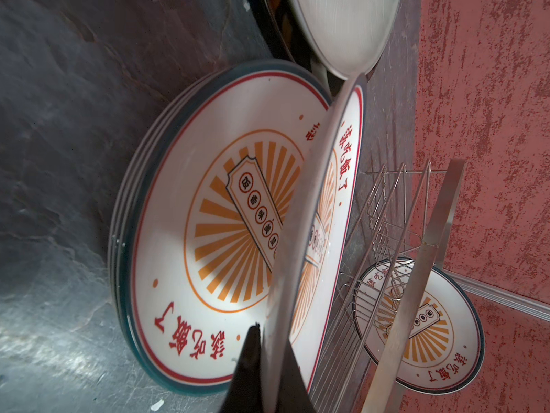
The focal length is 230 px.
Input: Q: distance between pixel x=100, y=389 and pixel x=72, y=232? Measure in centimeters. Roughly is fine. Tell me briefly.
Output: The distance separating pixel x=100, y=389 and pixel x=72, y=232 is roughly 9 cm.
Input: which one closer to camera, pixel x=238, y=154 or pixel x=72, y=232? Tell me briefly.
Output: Comparing how far pixel x=238, y=154 and pixel x=72, y=232 are from the camera, the nearer is pixel x=72, y=232.
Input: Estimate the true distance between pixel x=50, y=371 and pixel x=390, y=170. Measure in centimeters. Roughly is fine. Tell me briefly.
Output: Pixel x=50, y=371 and pixel x=390, y=170 sit about 51 cm from each other.
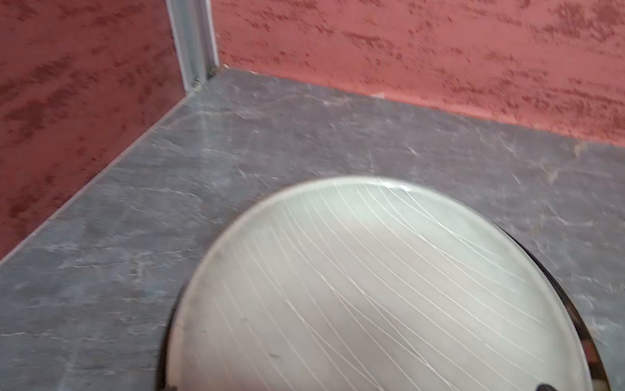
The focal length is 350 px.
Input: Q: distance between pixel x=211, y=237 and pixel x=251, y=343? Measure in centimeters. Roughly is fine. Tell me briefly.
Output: The distance separating pixel x=211, y=237 and pixel x=251, y=343 is roughly 10 cm.
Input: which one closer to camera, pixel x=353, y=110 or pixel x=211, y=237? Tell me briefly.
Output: Comparing how far pixel x=353, y=110 and pixel x=211, y=237 are from the camera, the nearer is pixel x=211, y=237.
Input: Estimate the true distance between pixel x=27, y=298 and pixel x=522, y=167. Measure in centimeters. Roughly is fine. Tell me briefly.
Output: Pixel x=27, y=298 and pixel x=522, y=167 sit about 39 cm from each other.
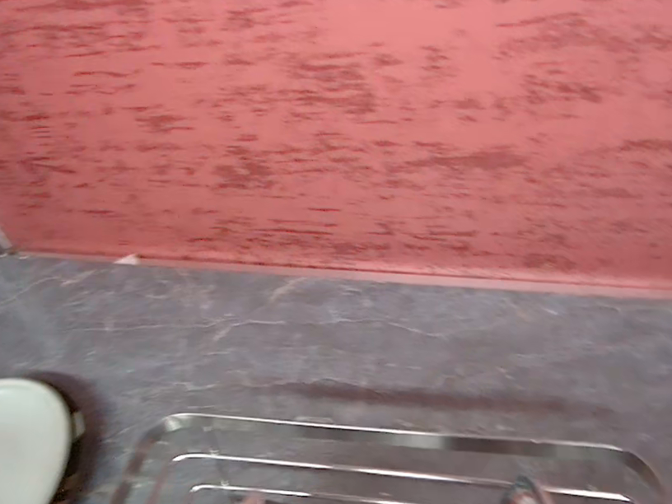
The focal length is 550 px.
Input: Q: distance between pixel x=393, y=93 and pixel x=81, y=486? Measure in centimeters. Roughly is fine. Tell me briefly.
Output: The distance separating pixel x=393, y=93 and pixel x=81, y=486 is roughly 41 cm.
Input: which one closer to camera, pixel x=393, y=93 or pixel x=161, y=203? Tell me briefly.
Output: Comparing how far pixel x=393, y=93 and pixel x=161, y=203 are from the camera, the nearer is pixel x=393, y=93.
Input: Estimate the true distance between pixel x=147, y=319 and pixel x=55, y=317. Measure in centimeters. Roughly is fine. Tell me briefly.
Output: Pixel x=147, y=319 and pixel x=55, y=317 sit about 12 cm from each other.
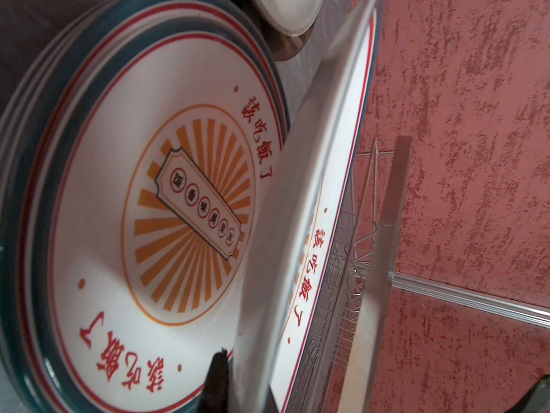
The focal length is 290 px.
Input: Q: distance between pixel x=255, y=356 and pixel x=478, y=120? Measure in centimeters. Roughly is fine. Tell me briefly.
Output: The distance separating pixel x=255, y=356 and pixel x=478, y=120 is roughly 64 cm.
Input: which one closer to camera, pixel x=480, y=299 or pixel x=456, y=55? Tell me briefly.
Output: Comparing how far pixel x=480, y=299 and pixel x=456, y=55 are from the camera, the nearer is pixel x=456, y=55.
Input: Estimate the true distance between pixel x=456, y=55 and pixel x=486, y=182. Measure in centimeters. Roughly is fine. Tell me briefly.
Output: Pixel x=456, y=55 and pixel x=486, y=182 sit about 26 cm from each other.
